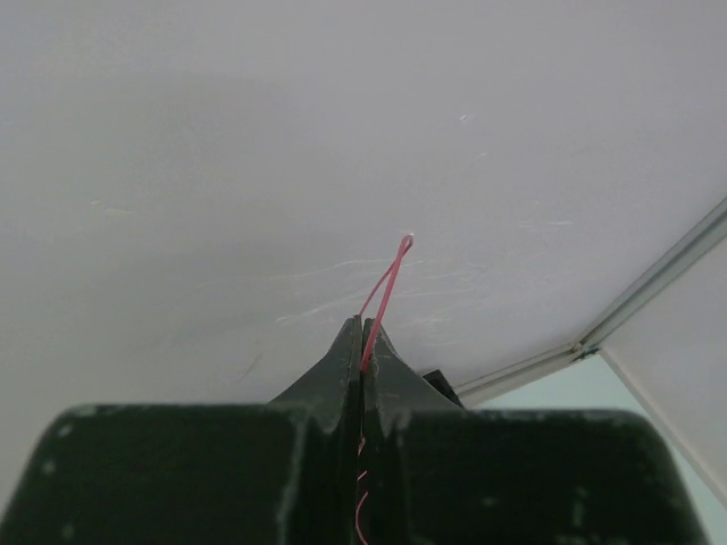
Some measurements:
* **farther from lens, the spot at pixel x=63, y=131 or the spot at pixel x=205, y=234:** the spot at pixel x=205, y=234
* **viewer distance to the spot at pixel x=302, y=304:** 332 mm
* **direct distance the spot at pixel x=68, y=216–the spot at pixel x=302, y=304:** 169 mm
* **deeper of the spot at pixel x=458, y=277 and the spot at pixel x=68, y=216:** the spot at pixel x=458, y=277
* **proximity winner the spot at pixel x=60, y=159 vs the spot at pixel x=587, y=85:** the spot at pixel x=60, y=159
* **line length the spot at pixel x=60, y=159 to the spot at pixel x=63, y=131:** 13 mm
